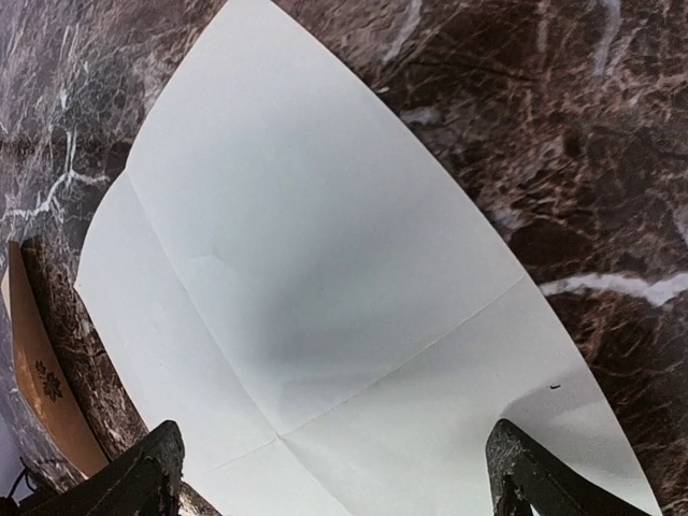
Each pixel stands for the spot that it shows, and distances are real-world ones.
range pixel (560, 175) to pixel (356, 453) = 10.7 cm.
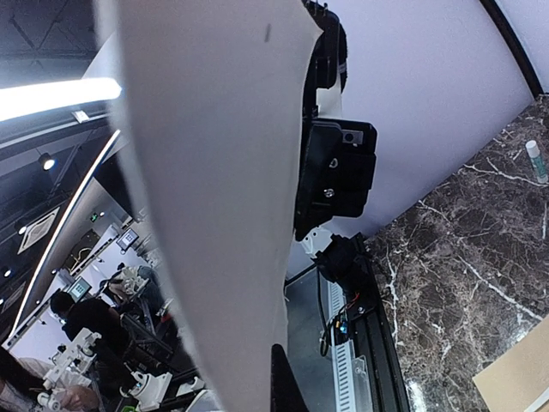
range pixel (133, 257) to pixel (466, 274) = 412.9 cm.
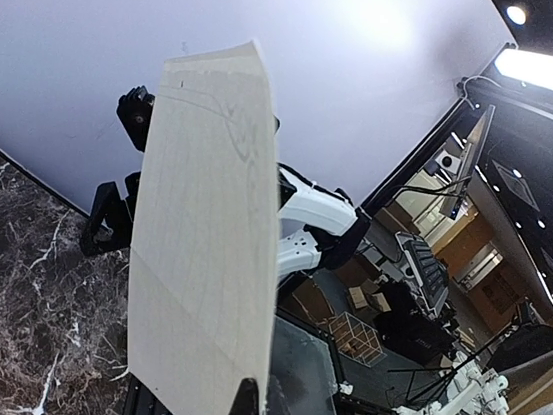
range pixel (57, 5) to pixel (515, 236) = 645.0 cm.
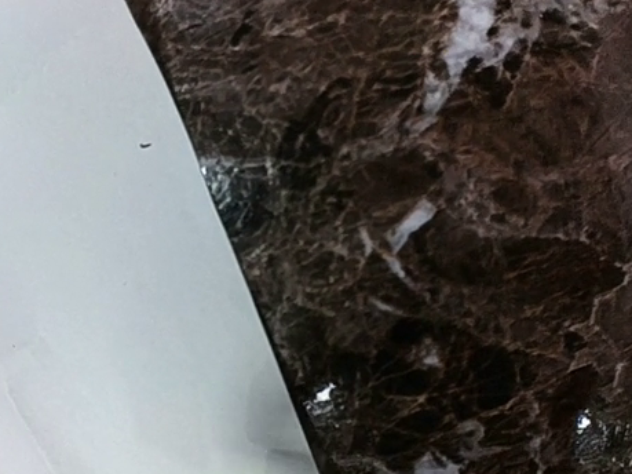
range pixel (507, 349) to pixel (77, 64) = 11.9 cm.
